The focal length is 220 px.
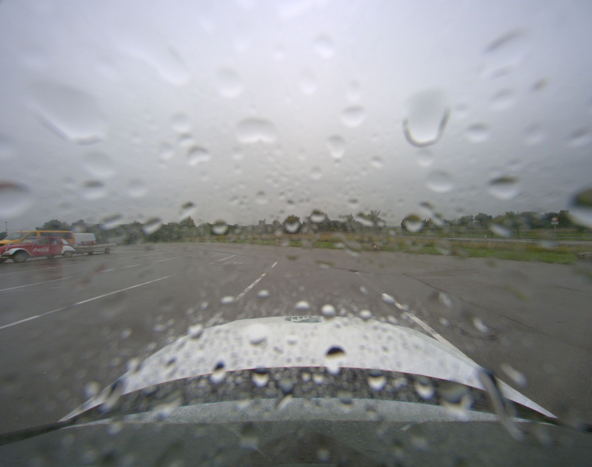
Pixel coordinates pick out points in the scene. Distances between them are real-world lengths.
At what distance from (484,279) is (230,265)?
10.00 m

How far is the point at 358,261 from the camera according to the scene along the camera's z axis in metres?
11.1

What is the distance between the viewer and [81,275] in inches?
347

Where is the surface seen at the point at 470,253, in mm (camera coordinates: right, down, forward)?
(9029, 1101, 11771)

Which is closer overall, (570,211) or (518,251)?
(518,251)

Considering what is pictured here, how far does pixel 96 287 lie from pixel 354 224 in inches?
2985

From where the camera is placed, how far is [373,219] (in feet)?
214

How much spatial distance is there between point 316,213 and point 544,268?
50254 mm

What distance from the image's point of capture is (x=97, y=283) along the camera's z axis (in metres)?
7.22

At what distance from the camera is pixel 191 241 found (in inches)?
1828

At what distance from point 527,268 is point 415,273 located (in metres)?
3.85

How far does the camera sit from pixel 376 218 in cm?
6616

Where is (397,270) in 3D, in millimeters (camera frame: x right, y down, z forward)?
(3734, 1456, 8481)

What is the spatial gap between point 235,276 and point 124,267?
656 centimetres

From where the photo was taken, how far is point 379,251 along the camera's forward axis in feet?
48.4

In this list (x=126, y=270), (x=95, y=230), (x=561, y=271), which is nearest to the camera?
(x=561, y=271)

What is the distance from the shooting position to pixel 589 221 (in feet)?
195

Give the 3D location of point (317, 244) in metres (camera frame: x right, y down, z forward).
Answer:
(1.61, 1.15, 20.65)

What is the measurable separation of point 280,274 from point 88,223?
178ft

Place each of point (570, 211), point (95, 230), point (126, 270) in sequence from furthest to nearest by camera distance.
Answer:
1. point (570, 211)
2. point (95, 230)
3. point (126, 270)

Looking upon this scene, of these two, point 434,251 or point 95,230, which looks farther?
point 95,230

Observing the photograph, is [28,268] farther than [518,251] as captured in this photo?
Yes

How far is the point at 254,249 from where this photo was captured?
20403mm
